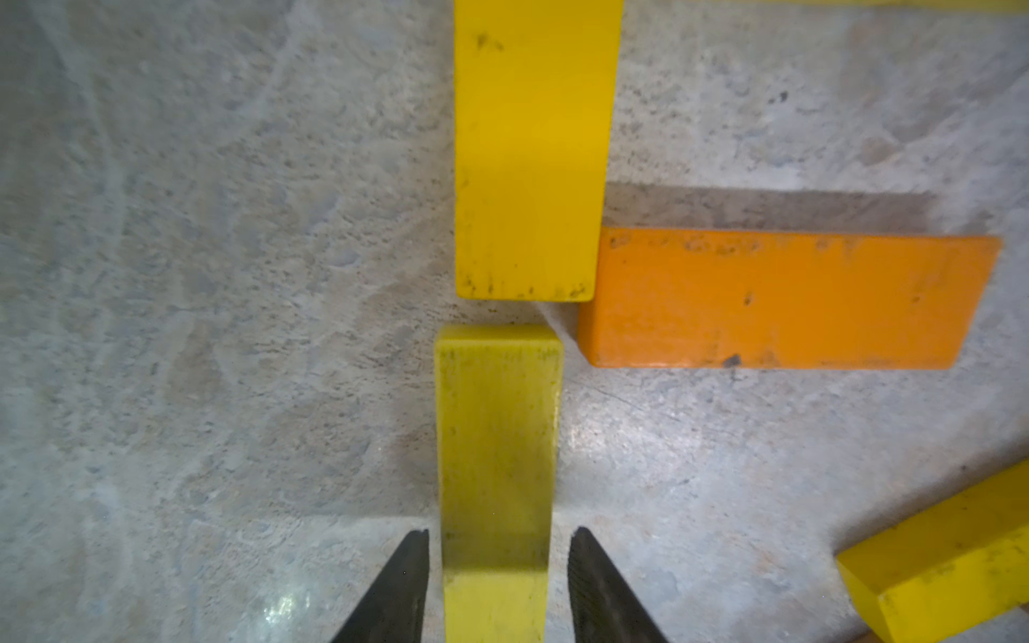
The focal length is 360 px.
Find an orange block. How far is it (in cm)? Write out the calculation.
Location: (752, 300)
Opposite edges: (788, 367), (791, 233)
Span in the image = sqrt((791 - 788)^2 + (367 - 233)^2) = 134 px
True span ≈ 2.8 cm
Distance = focal length * true span / span in the image = 360 * 2.8 / 134 = 7.5 cm
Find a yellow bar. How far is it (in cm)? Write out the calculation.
Location: (534, 50)
Opposite edges: (455, 150), (607, 150)
Span in the image = 607 - 455 = 152 px
True span ≈ 2.8 cm
Distance = focal length * true span / span in the image = 360 * 2.8 / 152 = 6.6 cm
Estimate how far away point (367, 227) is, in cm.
8.1
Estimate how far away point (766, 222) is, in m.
0.084
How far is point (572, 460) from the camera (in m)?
0.100
